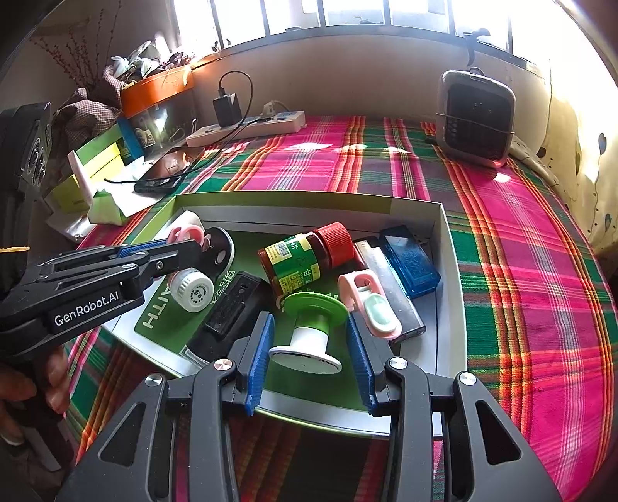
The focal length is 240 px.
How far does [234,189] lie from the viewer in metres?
0.263

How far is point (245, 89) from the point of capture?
0.477m

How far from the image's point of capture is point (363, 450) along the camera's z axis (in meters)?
0.088

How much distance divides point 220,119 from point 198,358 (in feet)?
1.541

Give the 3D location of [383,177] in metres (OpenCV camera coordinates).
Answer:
(0.086, -0.092, 0.246)

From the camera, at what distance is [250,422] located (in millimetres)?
104

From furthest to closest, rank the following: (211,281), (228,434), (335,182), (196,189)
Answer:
(196,189)
(335,182)
(211,281)
(228,434)

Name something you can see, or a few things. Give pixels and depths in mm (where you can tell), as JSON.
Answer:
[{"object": "blue case", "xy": [410, 263], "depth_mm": 141}, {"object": "plaid cloth", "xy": [522, 270]}]

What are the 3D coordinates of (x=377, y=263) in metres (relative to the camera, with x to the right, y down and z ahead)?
(0.045, 0.003, 0.150)

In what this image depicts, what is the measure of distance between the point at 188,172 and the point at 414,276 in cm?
34.2

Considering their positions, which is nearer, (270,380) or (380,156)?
(270,380)

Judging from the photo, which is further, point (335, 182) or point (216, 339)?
point (335, 182)

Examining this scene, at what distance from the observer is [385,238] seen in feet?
0.517

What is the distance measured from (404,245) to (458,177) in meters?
0.176

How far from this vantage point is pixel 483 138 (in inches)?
8.89

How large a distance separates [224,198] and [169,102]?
51.9 cm

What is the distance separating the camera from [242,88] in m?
0.475

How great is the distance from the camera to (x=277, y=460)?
0.088 meters
